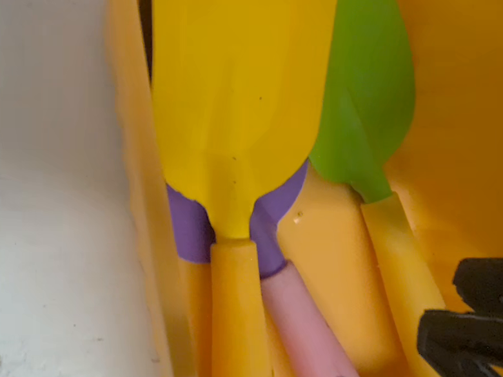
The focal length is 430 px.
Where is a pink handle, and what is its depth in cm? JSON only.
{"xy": [320, 361], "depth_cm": 16.9}
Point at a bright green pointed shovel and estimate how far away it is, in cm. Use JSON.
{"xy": [367, 95], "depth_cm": 19.8}
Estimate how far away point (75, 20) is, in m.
0.15
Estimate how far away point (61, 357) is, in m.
0.15
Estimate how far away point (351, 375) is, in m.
0.17
